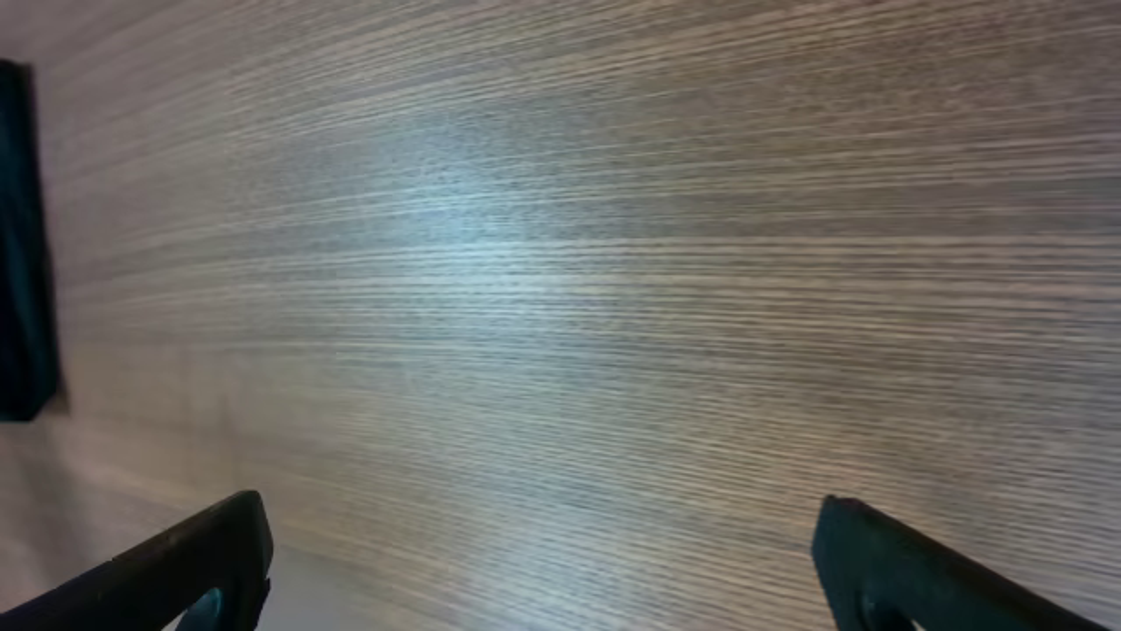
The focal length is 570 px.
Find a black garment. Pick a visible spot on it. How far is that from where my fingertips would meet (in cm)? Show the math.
Where the fingertips would meet: at (554, 522), depth: about 9.5 cm
Black garment: at (28, 360), depth: about 38.0 cm
Forward = object depth - fingertip depth = 38.0 - 9.5 = 28.5 cm
Right of the fingertips: about -35.5 cm
Down from the fingertips: about -0.3 cm
Straight-line distance = sqrt(forward^2 + right^2 + down^2) = sqrt(28.5^2 + (-35.5)^2 + (-0.3)^2) = 45.5 cm
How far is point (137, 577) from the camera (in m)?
0.064
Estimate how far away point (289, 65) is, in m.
0.262
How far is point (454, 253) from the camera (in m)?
0.230
